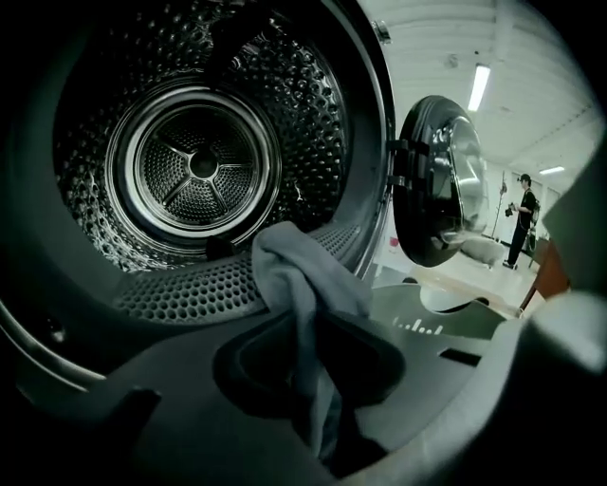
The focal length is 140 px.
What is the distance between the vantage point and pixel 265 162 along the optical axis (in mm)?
506

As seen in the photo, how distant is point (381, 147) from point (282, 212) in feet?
1.307

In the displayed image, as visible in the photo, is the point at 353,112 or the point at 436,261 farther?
the point at 436,261

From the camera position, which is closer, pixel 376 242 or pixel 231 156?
pixel 376 242

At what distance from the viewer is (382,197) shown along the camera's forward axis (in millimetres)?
244

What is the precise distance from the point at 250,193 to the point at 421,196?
53.9 cm

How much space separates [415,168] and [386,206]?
9.1 centimetres

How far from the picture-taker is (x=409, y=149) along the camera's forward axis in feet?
0.647

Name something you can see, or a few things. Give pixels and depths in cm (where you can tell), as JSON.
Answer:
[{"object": "grey garment", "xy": [304, 285]}, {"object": "drum", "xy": [193, 166], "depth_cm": 35.4}, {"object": "door", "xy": [435, 185]}]

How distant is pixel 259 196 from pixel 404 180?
0.484 meters

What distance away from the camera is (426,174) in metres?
0.201

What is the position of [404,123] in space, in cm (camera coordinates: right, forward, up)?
(19.6, 19.6, 23.2)

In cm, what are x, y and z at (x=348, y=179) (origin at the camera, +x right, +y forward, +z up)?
(9.3, 27.8, 13.1)

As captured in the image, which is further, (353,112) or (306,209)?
(306,209)

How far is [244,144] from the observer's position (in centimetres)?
45.0

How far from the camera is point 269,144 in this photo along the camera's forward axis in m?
0.474

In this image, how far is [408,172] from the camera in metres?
0.214

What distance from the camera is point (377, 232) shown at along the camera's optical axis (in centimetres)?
25.9
